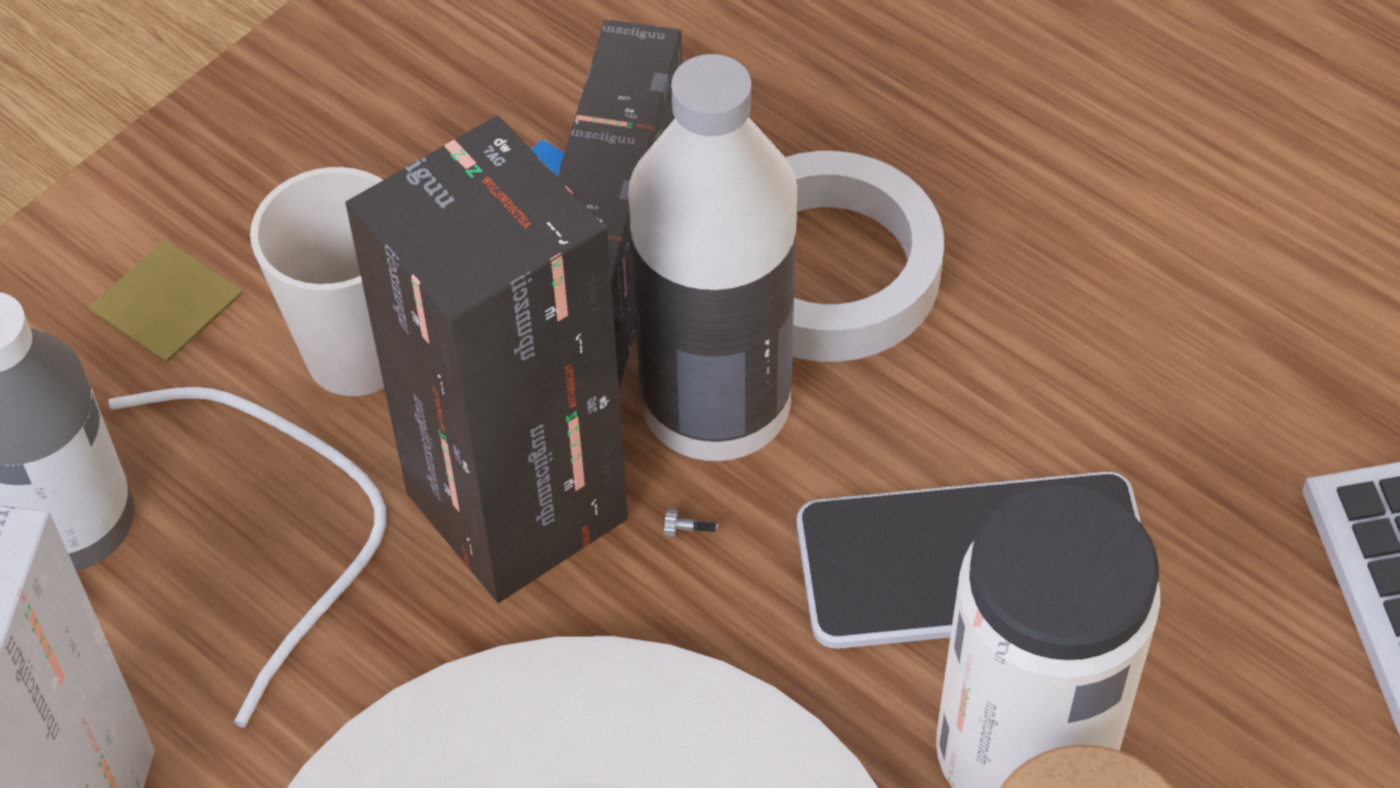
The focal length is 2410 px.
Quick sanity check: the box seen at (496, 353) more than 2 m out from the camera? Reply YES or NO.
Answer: NO
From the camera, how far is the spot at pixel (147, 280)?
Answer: approx. 1.121 m
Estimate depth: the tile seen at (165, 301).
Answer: approx. 1.114 m
